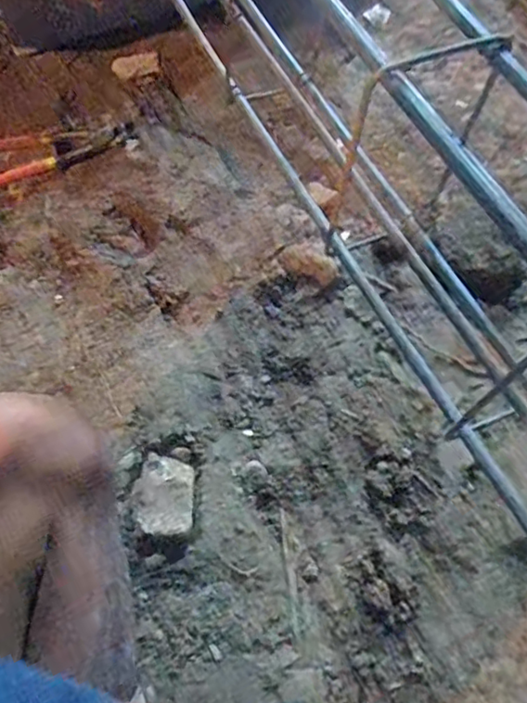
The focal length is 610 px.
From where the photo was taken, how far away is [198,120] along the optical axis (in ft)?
2.823

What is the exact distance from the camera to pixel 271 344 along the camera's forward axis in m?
0.716

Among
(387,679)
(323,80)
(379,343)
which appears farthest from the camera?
(323,80)

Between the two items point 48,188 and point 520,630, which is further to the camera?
point 48,188

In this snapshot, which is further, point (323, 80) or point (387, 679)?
point (323, 80)

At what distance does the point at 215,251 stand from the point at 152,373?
184 mm

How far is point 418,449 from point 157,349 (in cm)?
30.6

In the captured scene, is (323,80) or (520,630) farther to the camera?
(323,80)

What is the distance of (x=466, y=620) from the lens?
1.962ft

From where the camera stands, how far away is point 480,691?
57.9cm

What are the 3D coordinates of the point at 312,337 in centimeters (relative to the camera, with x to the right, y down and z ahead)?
(5.6, -1.8, 71.2)

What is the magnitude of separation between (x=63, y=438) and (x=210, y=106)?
617 mm

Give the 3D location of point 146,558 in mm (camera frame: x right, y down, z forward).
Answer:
(-113, 197, 589)

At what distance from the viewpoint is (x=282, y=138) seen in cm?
86.9

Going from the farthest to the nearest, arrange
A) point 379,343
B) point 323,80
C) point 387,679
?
point 323,80 → point 379,343 → point 387,679

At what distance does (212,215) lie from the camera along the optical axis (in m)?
0.769

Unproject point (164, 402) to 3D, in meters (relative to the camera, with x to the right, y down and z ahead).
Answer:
(-0.108, 0.056, 0.663)

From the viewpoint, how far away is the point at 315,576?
0.612m

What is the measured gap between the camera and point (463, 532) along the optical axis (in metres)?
0.628

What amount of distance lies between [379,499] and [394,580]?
0.076 m

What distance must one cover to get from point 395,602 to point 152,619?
0.759 feet

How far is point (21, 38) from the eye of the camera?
0.856m

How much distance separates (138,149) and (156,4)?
246 mm
